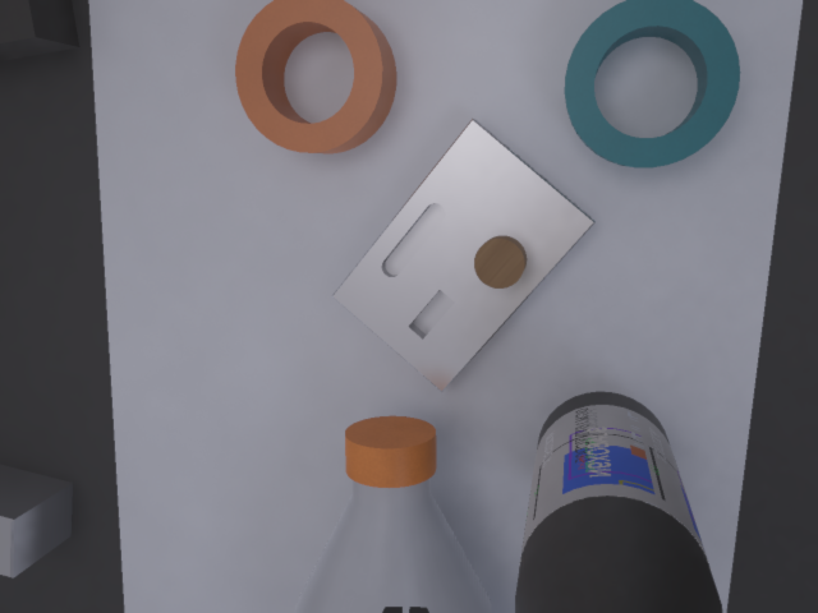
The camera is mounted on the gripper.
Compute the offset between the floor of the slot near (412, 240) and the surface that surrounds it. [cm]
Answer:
0.5 cm
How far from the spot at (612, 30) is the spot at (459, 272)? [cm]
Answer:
8.9 cm
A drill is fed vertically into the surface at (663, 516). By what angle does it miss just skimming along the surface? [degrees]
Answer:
0 deg
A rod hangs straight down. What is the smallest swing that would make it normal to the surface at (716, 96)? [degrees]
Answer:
0 deg
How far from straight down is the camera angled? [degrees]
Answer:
17 deg
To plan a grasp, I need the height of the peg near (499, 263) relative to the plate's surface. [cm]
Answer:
1.1 cm
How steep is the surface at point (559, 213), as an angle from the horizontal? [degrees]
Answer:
0 deg
